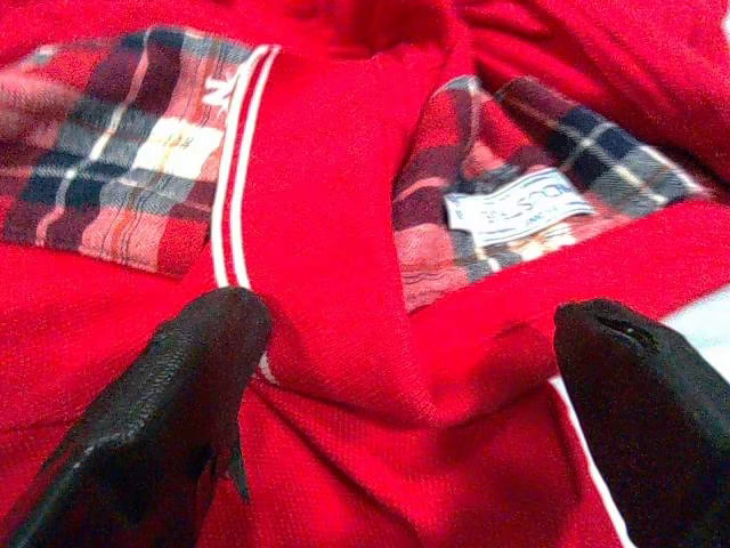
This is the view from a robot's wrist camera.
> Estimate the distance from the camera to the surface at (451, 259).
129 mm
> how far away is the surface at (437, 258) from the camera in this shot
127 mm
> Which is the more faraway one, the surface at (331, 37) or the surface at (24, 341)?
the surface at (331, 37)
> Taking depth into account, what's the distance between the surface at (24, 341) and the surface at (397, 365)?
86 mm
> Roughly how much farther back than the surface at (397, 365) is the surface at (311, 199)?
23 mm
> What's the camera's distance to the surface at (272, 207)?
120 mm
